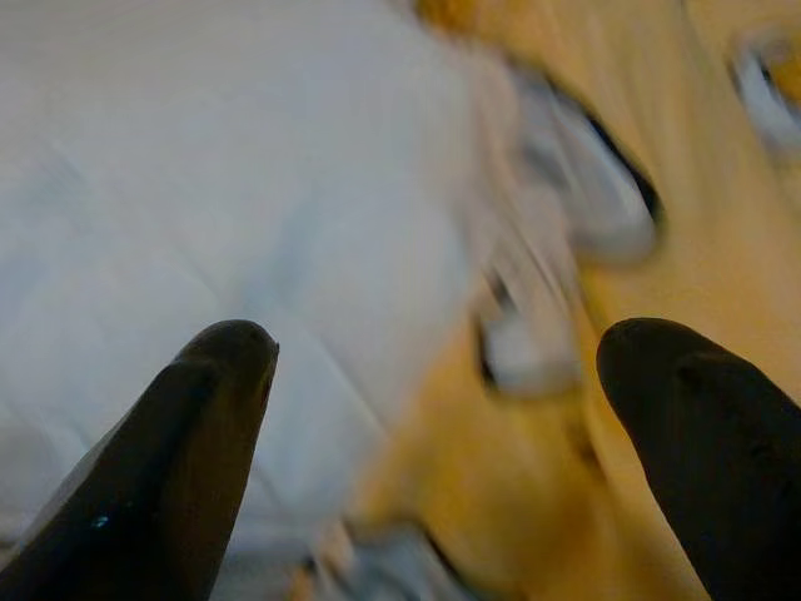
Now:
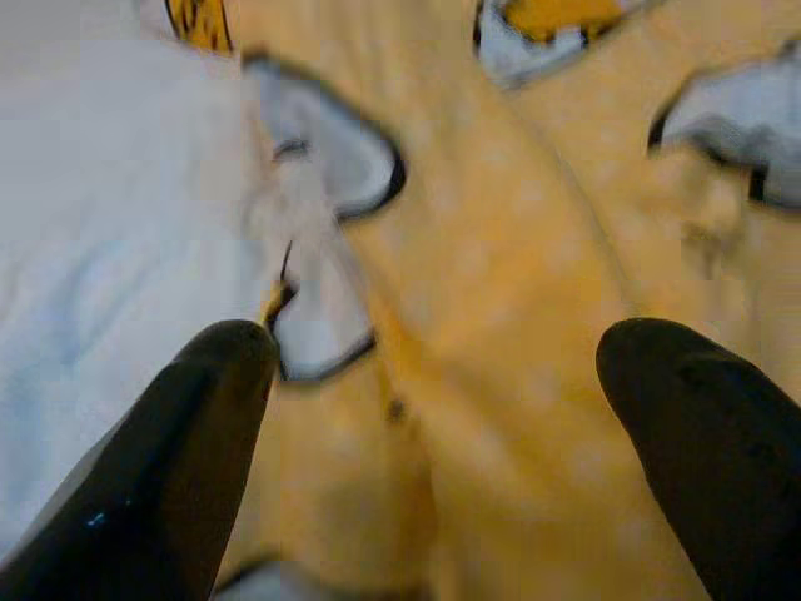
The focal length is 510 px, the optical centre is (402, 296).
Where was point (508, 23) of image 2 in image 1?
[773, 74]
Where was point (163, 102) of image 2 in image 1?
[388, 68]
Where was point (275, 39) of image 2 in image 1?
[559, 57]
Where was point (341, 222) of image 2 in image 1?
[578, 255]
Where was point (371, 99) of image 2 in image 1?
[644, 144]
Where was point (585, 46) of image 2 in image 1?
out of view
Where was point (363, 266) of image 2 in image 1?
[589, 304]
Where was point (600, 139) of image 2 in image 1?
out of view
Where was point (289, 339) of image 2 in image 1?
[494, 348]
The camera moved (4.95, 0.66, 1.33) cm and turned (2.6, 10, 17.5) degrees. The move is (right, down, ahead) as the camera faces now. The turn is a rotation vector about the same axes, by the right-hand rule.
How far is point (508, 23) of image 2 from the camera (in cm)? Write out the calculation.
In image 1: (773, 74)
Lens distortion: small
Corrected for the turn = (773, 74) rotated by (-2.6, -10, -17.5) degrees = (578, 42)
Disparity in x = 578 - 508 = 70 px
Pixels from centre = 578 - 402 = 176 px
Depth = (focal length * move right - pixels from centre * move ahead) / disparity = (510 * 4.95 - 176 * 1.33) / 70 = (2524.5 - 234.08) / 70 = 2290.42 / 70 = 32.7 cm
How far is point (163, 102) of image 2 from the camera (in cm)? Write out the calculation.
In image 1: (388, 68)
Lens distortion: small
Corrected for the turn = (388, 68) rotated by (-2.6, -10, -17.5) degrees = (234, 117)
Disparity in x = 234 - 163 = 71 px
Pixels from centre = 234 - 402 = -168 px
Depth = (focal length * move right - pixels from centre * move ahead) / disparity = (510 * 4.95 - (-168) * 1.33) / 71 = (2524.5 - (-223.44)) / 71 = 2747.94 / 71 = 38.7 cm
